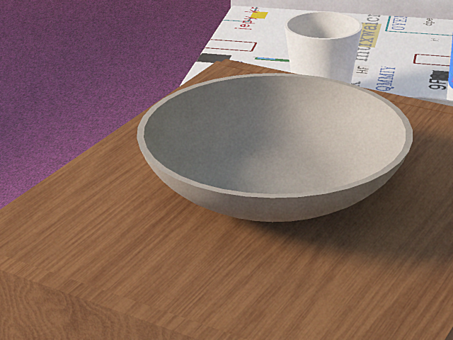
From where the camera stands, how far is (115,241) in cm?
43.7

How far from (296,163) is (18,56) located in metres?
3.060

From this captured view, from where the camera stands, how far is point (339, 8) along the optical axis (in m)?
1.509

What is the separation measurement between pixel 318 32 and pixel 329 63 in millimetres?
77

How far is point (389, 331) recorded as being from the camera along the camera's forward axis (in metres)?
0.381

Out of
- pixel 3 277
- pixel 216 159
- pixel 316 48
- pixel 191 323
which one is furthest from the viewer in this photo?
pixel 316 48

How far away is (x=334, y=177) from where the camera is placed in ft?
1.553

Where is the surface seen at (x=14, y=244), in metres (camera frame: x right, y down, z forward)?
(-0.089, 0.031, 0.436)

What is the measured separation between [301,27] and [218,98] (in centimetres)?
72.0

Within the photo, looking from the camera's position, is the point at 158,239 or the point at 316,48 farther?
the point at 316,48

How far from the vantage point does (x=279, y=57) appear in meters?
1.334

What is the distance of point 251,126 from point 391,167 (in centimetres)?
9.9

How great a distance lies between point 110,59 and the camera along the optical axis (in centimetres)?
340.3

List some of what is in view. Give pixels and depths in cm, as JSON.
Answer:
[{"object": "cup", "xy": [323, 51], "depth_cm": 114.6}]

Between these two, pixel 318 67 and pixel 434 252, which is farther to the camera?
pixel 318 67

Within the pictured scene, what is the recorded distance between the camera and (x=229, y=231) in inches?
17.42

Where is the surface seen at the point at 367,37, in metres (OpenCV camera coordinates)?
(0.187, -0.175, 1.388)

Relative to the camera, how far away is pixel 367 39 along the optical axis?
1384 mm
